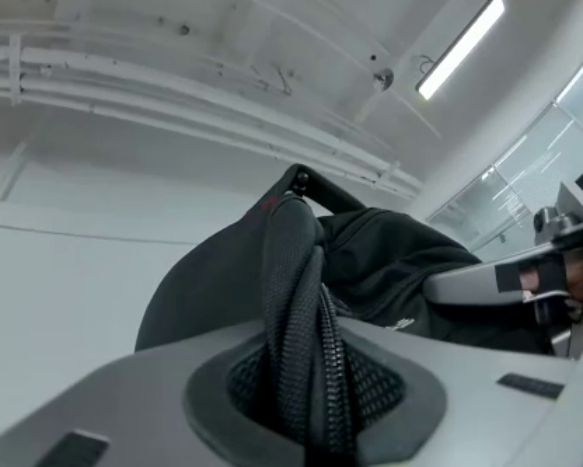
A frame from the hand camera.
**Between pixel 401,69 and pixel 295,129, how far is it? [meters]**
1.65 m

**Checking: how far is pixel 470,211 from my camera right now? [meters]**
2.22 m

**checking depth order, pixel 401,69 or pixel 215,53 nearer the camera?**
pixel 215,53

**Which is farther from the spot the photo was taken from, pixel 295,129 or pixel 366,174?**
pixel 366,174

**For this image, determine the depth of pixel 447,104. [meters]**
2.02 m

**Looking at this photo, what's the depth of pixel 472,132? [meters]**
1.88 m

